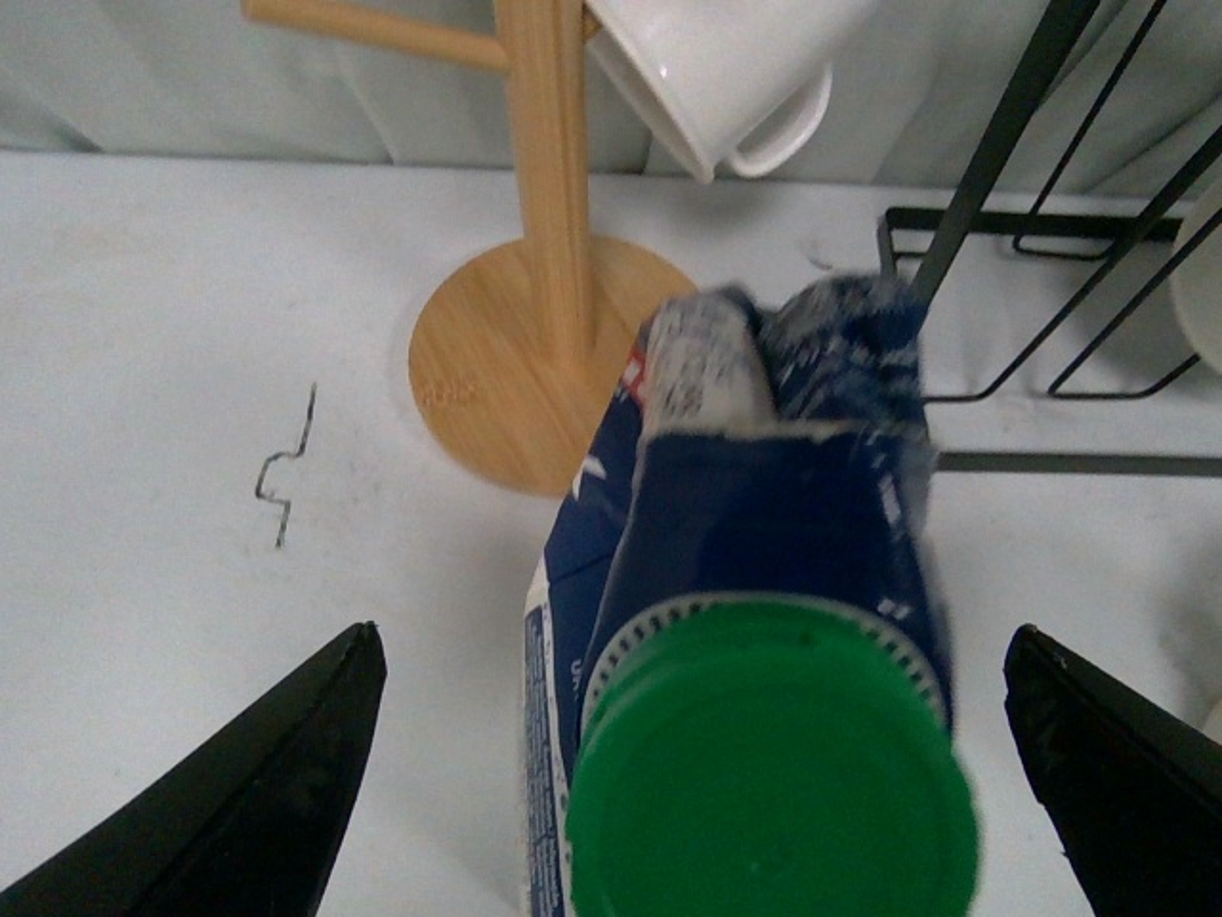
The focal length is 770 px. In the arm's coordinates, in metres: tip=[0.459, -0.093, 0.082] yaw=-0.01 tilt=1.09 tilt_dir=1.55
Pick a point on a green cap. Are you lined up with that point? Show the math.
Green cap: pixel (774, 774)
Going straight down, the gripper lands at: (677, 631)
Gap right in the image ≈ 0.001 m
Gap up in the image ≈ -0.027 m
Image right, in the arm's axes = (cos(yaw), sin(yaw)) = (cos(-0.01), sin(-0.01)) = (1.000, -0.010)
Image up, in the arm's axes = (-sin(yaw), cos(yaw)) = (0.010, 1.000)
Move = gap right × image right + gap up × image up = 0.001 × (1.000, -0.010) + (-0.027) × (0.010, 1.000) = (0.001, -0.027) m
Goal = tip + move = (0.459, -0.093) + (0.001, -0.027) = (0.460, -0.120) m
Distance to move = √(0.001² + (-0.027)²) = 0.027 m
Lined up (within 0.02 m)? 0.027 ≥ 0.02, so no
